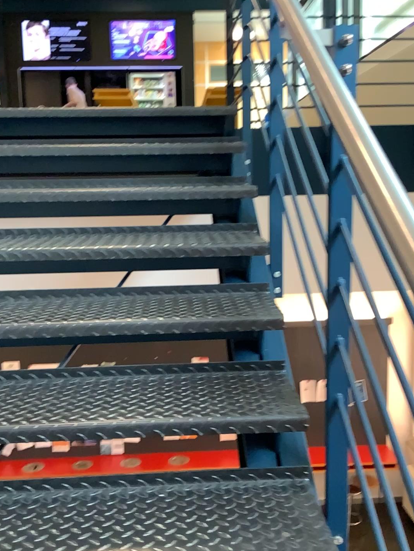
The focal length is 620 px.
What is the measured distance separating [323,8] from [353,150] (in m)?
3.32

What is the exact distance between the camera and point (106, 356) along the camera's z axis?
1.75 meters

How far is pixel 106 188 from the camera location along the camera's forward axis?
228cm

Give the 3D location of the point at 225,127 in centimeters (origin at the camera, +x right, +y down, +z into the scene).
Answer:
(8, -65, 271)

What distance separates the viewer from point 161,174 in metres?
2.51

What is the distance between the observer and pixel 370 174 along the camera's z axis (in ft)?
2.39

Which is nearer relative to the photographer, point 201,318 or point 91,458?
point 91,458

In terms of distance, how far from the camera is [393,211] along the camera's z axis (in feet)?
2.14

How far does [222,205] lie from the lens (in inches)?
90.7

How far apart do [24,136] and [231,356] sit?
1543 millimetres

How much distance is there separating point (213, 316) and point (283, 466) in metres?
0.45

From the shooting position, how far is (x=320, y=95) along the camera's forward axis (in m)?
0.88

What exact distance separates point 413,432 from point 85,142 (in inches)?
84.3

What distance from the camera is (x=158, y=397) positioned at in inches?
60.9

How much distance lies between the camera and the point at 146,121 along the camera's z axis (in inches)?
109

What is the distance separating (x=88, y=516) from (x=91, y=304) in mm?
632

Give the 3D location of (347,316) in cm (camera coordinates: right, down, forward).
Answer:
(32, 9, 141)

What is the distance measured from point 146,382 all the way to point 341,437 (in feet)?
1.69

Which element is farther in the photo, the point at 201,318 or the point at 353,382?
the point at 201,318

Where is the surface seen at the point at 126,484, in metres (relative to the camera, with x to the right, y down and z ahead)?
(-0.19, 0.48, 1.43)
